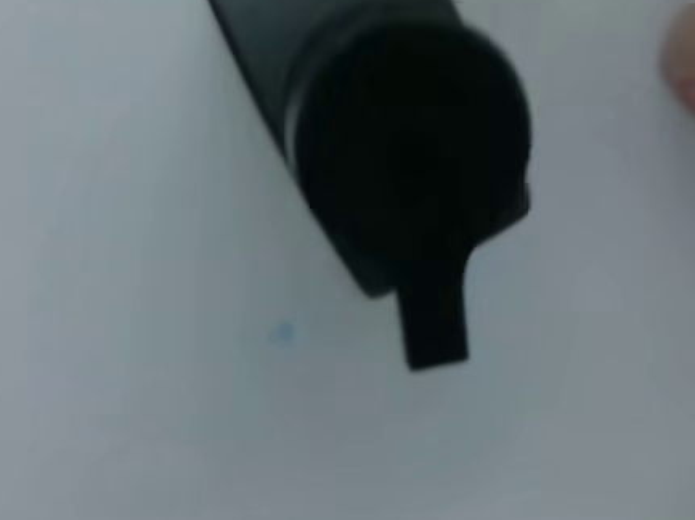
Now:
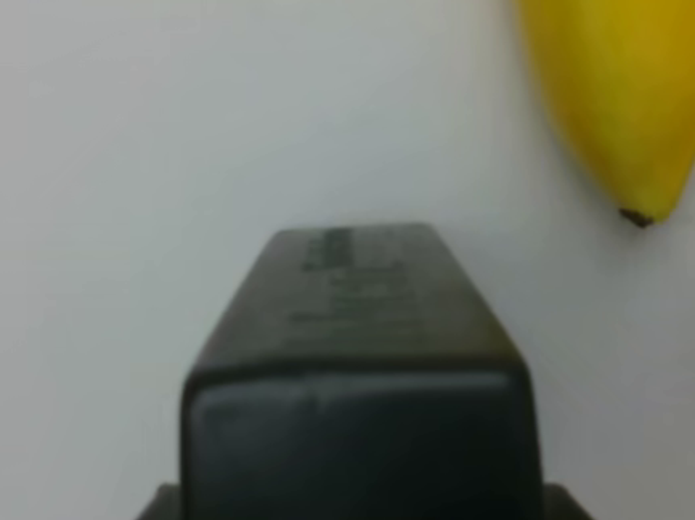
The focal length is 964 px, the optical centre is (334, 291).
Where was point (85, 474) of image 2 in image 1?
[127, 111]
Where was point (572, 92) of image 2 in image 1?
out of view
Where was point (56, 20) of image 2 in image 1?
out of view
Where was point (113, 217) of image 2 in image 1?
out of view
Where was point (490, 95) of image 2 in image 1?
out of view
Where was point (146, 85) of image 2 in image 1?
out of view
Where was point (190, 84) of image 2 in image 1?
out of view
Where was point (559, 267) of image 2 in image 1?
out of view
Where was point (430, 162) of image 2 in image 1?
out of view
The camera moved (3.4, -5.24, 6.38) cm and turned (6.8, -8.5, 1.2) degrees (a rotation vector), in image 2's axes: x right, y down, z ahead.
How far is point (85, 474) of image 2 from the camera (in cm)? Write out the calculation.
Match in image 1: (127, 111)
Lens distortion: small
Without the rotation = (127, 111) rotated by (-6.8, 8.5, -1.2) degrees = (273, 233)
Parallax in y = 233 - 474 = -241 px
Pixels from centre = 233 - 291 = -58 px
Depth = (focal length * move down - pixels from centre * move ahead) / parallax = (964 * (-5.24) - (-58) * 6.38) / (-241) = (-5051.36 - (-370.04)) / (-241) = -4681.32 / (-241) = 19.4 cm
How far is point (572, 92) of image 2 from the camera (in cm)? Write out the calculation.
Match in image 1: out of view, so can't triangulate
Depth: about 16.0 cm
